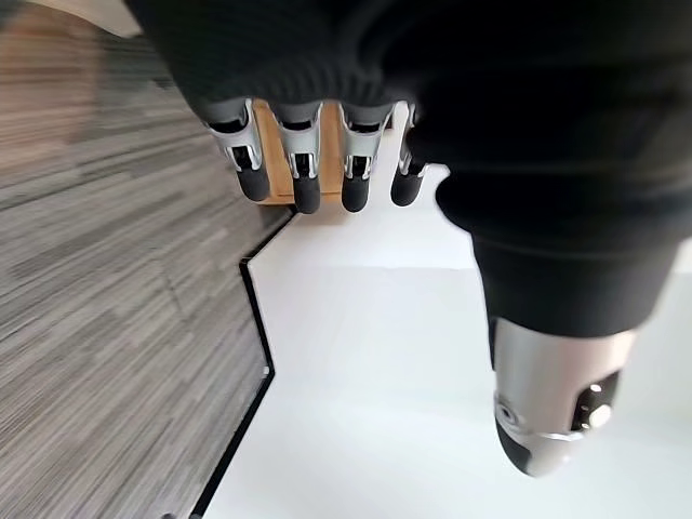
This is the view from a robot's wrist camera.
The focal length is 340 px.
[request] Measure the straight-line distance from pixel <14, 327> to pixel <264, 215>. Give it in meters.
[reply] 0.982 meters.
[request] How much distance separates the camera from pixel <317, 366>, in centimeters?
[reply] 149.1 centimeters.
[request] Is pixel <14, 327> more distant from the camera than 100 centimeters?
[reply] No.
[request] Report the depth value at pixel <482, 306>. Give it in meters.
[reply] 1.133 meters.
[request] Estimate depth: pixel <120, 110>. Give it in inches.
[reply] 31.1 inches.
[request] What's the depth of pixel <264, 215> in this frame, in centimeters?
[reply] 148.0 centimeters.
